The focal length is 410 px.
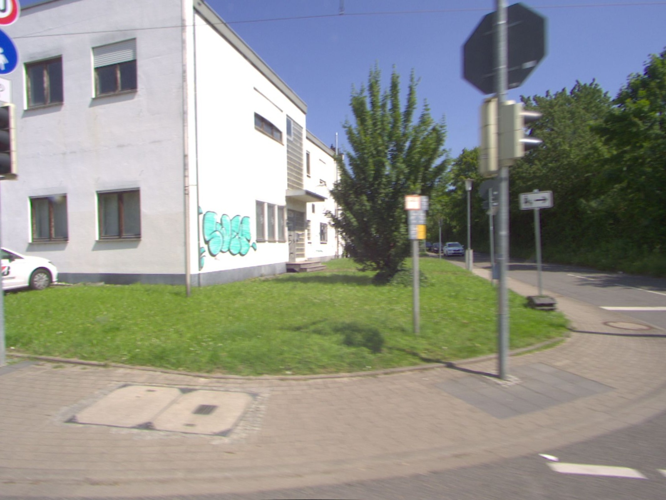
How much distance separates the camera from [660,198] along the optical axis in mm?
20684

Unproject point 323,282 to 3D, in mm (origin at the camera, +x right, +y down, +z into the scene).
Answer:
(-307, 934, 12042)

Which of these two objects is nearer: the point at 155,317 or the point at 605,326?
the point at 155,317

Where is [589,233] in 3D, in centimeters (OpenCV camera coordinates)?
(1748, -103, 2917)

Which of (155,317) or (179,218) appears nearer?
(155,317)

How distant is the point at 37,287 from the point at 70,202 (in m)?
3.20

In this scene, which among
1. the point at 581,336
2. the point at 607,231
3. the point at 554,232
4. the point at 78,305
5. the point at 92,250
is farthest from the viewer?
the point at 554,232

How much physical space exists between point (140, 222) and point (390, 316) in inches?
348

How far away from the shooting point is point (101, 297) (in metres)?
8.35

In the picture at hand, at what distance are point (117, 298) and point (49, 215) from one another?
755 cm

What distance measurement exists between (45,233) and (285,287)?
29.7ft

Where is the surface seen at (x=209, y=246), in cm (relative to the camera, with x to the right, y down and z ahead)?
(-386, -10, 1250)

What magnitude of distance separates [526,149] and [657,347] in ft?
15.2

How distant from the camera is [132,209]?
12469 millimetres

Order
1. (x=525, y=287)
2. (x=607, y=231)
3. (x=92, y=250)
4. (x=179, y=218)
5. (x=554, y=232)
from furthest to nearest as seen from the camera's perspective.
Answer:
(x=554, y=232) > (x=607, y=231) > (x=525, y=287) > (x=92, y=250) > (x=179, y=218)

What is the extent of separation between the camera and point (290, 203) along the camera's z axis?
1911 cm

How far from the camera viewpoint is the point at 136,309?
7.25 meters

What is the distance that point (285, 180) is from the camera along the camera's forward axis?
60.7 ft

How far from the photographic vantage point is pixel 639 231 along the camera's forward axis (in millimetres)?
23822

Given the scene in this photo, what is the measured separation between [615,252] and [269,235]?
64.5ft

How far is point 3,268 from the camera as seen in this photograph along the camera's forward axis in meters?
5.05

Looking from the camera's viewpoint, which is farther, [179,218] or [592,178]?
[592,178]

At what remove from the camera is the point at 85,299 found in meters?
8.15
